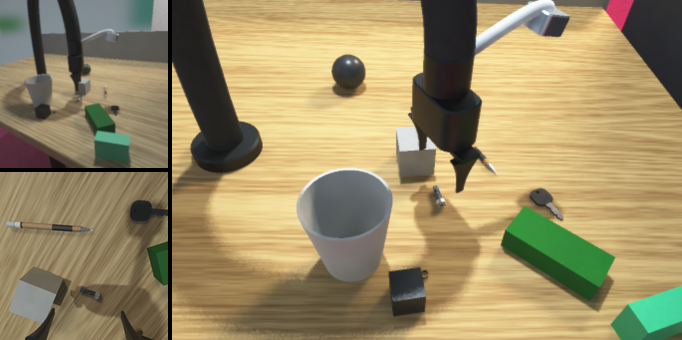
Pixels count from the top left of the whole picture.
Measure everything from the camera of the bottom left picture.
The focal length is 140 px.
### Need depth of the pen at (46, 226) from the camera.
approximately 19.3 cm

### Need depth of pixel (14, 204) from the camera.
approximately 19.5 cm

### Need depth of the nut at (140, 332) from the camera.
approximately 24.0 cm

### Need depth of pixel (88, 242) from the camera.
approximately 20.5 cm

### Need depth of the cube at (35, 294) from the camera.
approximately 17.6 cm

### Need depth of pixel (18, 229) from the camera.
approximately 20.4 cm

